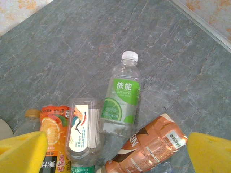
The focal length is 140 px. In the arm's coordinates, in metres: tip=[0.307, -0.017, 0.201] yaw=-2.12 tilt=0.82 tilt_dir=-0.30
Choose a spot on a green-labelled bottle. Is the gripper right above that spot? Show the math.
Green-labelled bottle: at (122, 95)
Going straight down, the gripper lands at: (140, 135)
Offset right in the picture ~ -0.024 m
Offset up in the picture ~ 0.064 m
Picture right, in the arm's axes = (cos(yaw), sin(yaw)) = (cos(-2.12), sin(-2.12)) = (-0.522, -0.853)
Picture up, in the arm's axes = (-sin(yaw), cos(yaw)) = (0.853, -0.522)
Move = offset right * picture right + offset up * picture up = -0.024 * (-0.522, -0.853) + 0.064 * (0.853, -0.522) = (0.067, -0.013) m
Goal = tip + move = (0.307, -0.017) + (0.067, -0.013) = (0.374, -0.030) m
Distance to move = sqrt(0.067**2 + (-0.013)**2) = 0.068 m
Lined up (within 0.02 m)? 0.068 >= 0.02, so no
